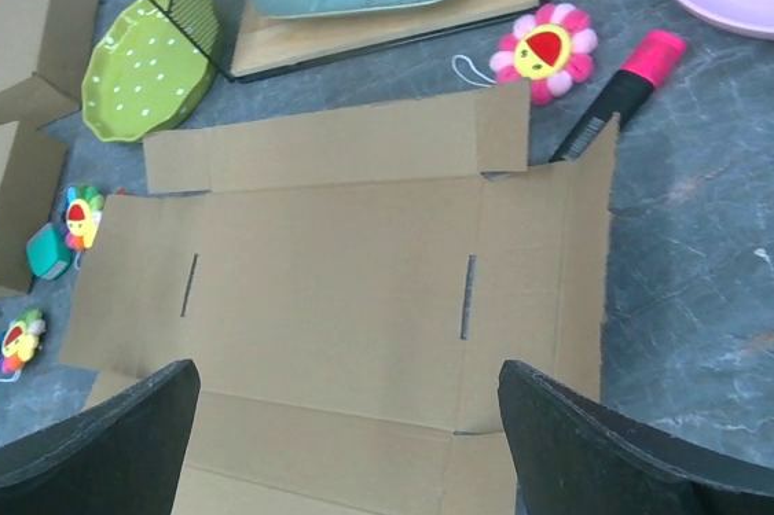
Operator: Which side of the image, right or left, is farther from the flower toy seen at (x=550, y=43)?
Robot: left
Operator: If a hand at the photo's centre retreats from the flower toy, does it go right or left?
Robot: left
